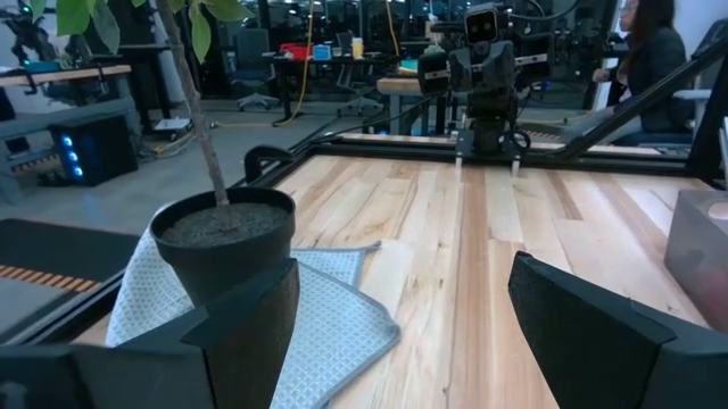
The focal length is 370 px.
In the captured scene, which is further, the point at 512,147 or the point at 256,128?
the point at 256,128

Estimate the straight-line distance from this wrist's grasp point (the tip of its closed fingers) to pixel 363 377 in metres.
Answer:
0.22

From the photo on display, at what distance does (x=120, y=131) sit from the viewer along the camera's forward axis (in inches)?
120.23

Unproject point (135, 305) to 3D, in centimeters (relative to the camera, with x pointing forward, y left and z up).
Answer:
(35.3, 22.4, -9.4)

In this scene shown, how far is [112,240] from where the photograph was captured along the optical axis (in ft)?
6.95

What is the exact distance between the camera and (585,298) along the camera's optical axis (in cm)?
7.6

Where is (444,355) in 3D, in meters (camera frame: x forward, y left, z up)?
(0.313, -0.065, -0.126)

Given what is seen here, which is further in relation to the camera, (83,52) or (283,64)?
(283,64)

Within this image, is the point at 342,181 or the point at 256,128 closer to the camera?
the point at 342,181

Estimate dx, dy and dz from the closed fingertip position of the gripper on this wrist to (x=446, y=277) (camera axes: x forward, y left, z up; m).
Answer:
(0.303, -0.078, -0.059)

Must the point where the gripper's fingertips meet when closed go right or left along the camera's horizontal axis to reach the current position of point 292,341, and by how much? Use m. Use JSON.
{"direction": "left", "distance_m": 0.076}

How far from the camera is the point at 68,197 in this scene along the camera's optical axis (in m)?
2.70

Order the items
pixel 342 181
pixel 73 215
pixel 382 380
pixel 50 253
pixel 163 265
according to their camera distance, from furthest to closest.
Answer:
pixel 73 215, pixel 50 253, pixel 342 181, pixel 163 265, pixel 382 380

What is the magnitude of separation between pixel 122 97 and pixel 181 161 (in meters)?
0.84

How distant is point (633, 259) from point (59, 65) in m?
4.07

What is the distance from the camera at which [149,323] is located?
0.34 m

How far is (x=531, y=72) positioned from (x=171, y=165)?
3.44 metres

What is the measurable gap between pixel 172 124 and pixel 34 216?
72.80 inches

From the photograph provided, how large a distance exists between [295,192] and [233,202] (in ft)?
0.84

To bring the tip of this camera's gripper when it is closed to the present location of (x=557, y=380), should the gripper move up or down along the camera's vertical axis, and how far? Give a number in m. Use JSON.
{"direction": "down", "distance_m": 0.020}

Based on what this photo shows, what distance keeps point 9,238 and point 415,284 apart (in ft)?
9.20

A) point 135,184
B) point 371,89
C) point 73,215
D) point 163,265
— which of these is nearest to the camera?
point 163,265

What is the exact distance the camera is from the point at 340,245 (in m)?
0.48

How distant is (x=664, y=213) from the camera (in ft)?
1.79

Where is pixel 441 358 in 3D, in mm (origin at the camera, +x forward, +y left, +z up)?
(310, -62, -127)

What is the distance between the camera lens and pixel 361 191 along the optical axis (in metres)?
0.64

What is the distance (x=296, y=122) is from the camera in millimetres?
4463
